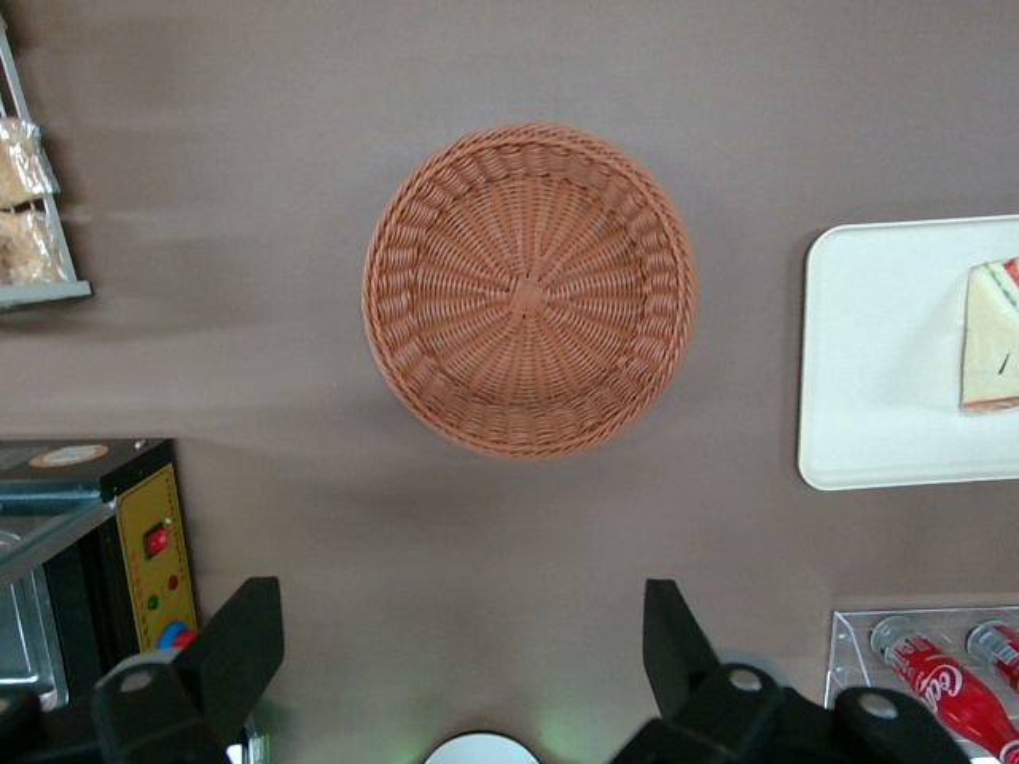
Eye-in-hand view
**What would you say the width of the round reddish-brown wicker basket is? (in metres) Round it. Just the number.**
0.29

